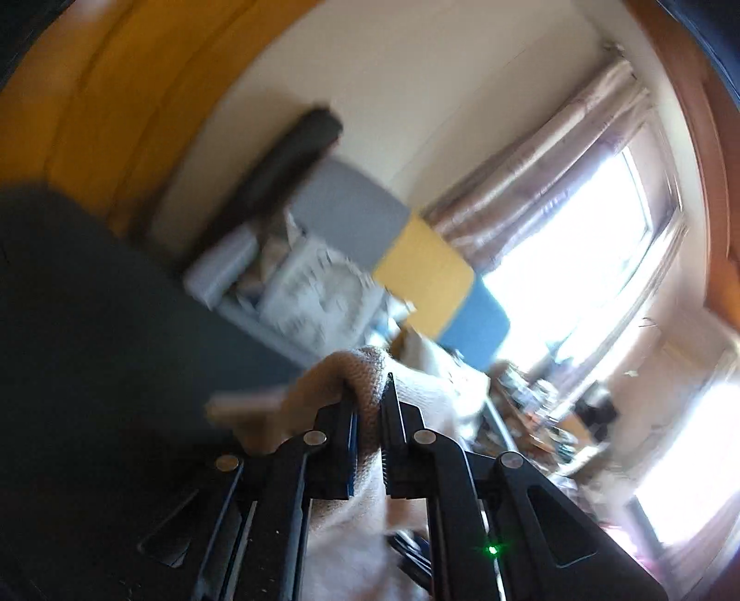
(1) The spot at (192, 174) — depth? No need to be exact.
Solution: About 98 cm.
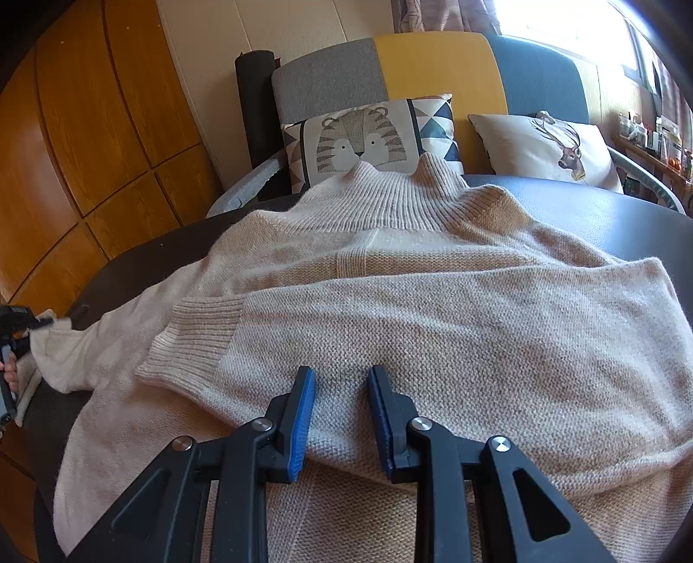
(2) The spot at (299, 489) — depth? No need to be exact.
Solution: About 10 cm.
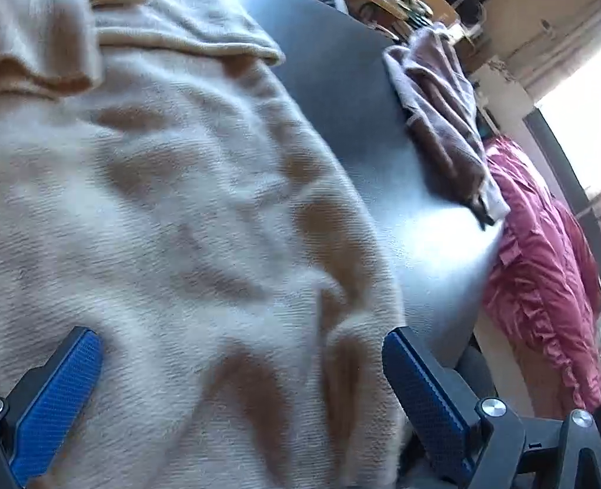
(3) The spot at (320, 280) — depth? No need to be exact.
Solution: About 19 cm.
